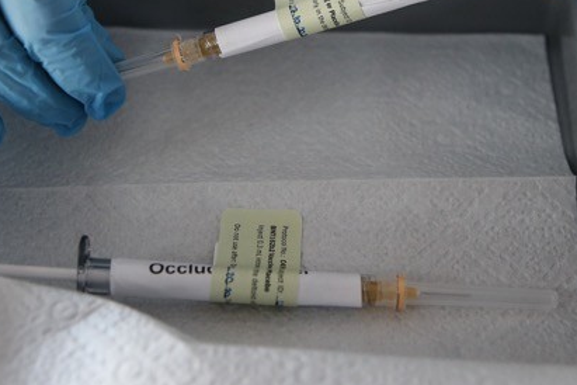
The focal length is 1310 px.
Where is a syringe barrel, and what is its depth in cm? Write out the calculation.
Position in the image: (201, 284)
Endpoints: (111, 278), (358, 290)
Apparent size = sqrt((358 - 111)^2 + (290 - 278)^2) = 247 px
Actual size ≈ 6.9 cm
Distance = focal length * actual size / apparent size = 1310 * 6.9 / 247 = 36.6 cm
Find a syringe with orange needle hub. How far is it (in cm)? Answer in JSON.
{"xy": [320, 7], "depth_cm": 38.5}
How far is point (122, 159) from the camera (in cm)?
40.2
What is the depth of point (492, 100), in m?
0.420
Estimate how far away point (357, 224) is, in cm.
38.7
